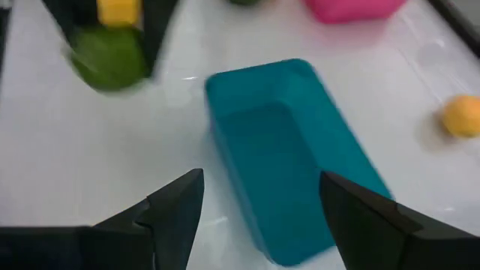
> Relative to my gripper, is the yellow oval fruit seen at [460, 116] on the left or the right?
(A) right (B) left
A
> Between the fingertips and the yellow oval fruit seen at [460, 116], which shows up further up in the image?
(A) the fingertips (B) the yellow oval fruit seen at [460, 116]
B
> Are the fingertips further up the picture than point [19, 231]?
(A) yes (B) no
A
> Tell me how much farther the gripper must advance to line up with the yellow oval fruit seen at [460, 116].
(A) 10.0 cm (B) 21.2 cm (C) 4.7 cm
B
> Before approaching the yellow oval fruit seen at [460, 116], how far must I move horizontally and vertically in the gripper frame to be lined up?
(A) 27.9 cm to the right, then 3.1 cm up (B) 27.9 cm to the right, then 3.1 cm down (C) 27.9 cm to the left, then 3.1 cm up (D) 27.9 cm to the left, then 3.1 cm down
B
